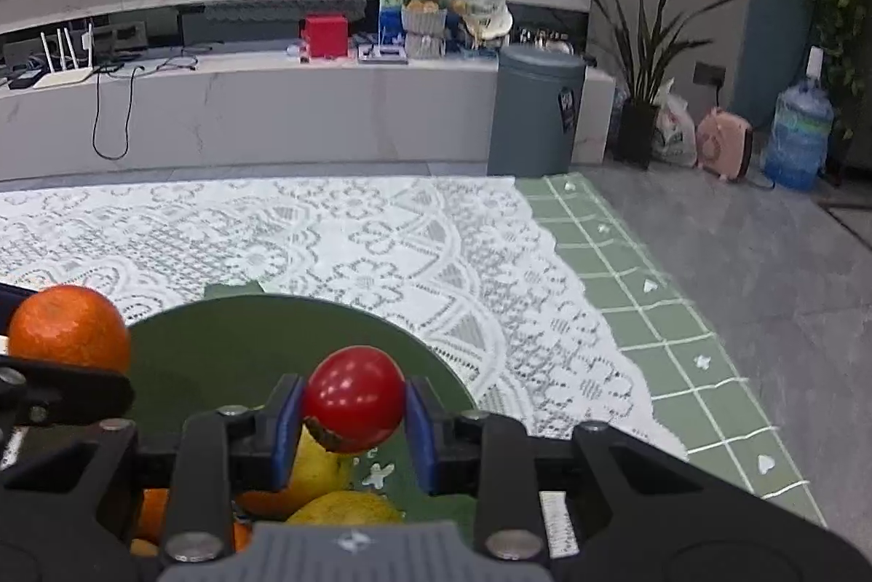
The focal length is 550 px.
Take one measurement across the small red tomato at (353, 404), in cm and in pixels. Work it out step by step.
Actual size: about 2.9 cm
Edge pixels: (353, 346), (353, 452)
Apparent size = 452 - 346 = 106 px
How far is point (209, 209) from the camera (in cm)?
54.1
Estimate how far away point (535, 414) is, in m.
0.314
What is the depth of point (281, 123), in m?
1.588
